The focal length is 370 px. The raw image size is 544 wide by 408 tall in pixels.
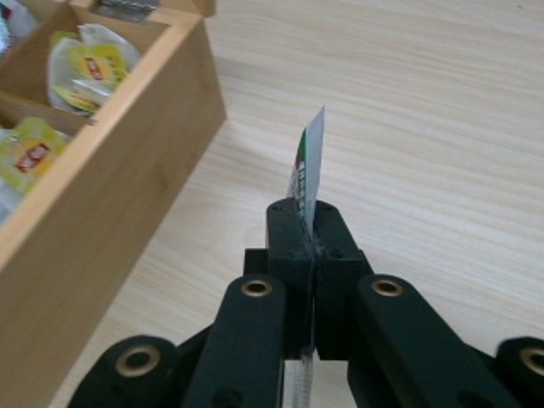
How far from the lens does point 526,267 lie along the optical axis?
7.30 inches

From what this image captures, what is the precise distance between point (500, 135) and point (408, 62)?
0.08m

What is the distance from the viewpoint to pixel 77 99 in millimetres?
197

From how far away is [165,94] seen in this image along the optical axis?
17.8 centimetres

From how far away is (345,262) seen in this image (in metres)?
0.08

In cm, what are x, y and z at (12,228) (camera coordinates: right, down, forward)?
(-9.2, 0.9, 12.9)

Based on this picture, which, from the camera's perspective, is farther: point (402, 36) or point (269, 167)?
point (402, 36)

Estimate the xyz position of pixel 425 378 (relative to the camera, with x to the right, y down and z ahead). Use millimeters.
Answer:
(21, 24, 51)

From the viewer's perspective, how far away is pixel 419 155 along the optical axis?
0.23 metres

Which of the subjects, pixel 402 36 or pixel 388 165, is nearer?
pixel 388 165

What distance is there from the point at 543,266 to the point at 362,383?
164 mm

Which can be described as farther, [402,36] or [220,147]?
[402,36]

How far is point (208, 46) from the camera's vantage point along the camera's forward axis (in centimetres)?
19.9

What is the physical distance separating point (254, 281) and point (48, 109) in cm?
13.7

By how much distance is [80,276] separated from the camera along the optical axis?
0.16m

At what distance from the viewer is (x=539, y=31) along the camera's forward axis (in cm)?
27.3

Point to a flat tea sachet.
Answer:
(306, 164)

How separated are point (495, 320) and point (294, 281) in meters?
0.14
